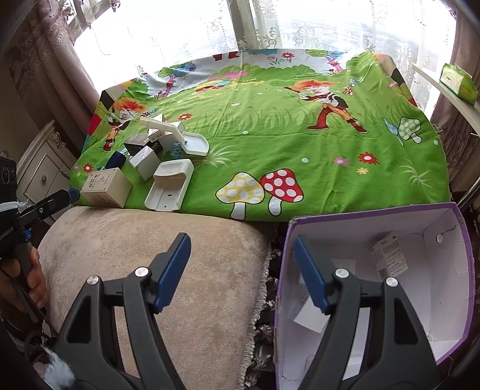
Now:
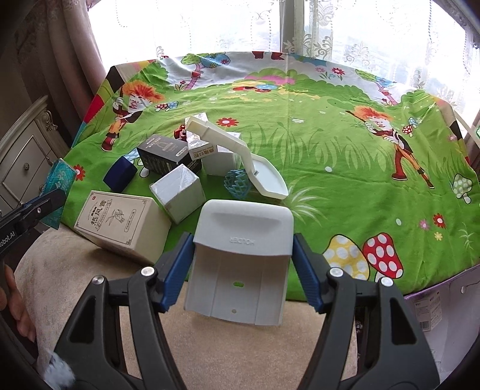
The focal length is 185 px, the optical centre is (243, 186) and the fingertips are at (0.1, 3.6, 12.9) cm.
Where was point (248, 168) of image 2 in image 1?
[180, 140]
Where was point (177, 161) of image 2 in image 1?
[144, 145]
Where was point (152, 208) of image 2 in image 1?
[118, 171]
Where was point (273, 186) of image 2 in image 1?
[199, 148]
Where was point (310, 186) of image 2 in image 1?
[228, 145]
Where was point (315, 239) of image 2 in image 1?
[222, 176]
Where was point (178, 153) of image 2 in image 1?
[145, 140]
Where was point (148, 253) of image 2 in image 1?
[118, 195]
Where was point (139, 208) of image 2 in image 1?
[112, 173]
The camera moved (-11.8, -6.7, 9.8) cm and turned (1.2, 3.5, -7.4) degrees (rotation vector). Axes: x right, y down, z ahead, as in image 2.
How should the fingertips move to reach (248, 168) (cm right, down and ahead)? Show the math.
In image 1: (180, 140)
Lens distortion: too large to triangulate
Depth: about 18.6 cm
Right of the camera = (x - centre x) * depth / focal length = (248 - 243) * 18.6 / 185 = 0.5 cm
Down from the camera = (y - centre y) * depth / focal length = (168 - 186) * 18.6 / 185 = -1.8 cm
From the fingertips = (right, down, depth) - fingertips = (0.5, -1.8, 18.6) - (0.1, 3.6, 12.9) = (0.4, -5.4, 5.7) cm
If I closed now, would that point be between the fingertips? no
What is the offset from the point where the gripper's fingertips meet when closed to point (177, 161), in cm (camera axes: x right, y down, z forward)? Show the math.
In image 1: (144, 145)
Lens distortion: too large to triangulate
Depth: about 19.4 cm
Right of the camera: about -7.3 cm
Down from the camera: about -2.7 cm
From the fingertips = (right, down, depth) - fingertips = (-7.3, -2.7, 19.4) - (0.1, 3.6, 12.9) = (-7.4, -6.3, 6.5) cm
If I closed now, would that point be between the fingertips? no
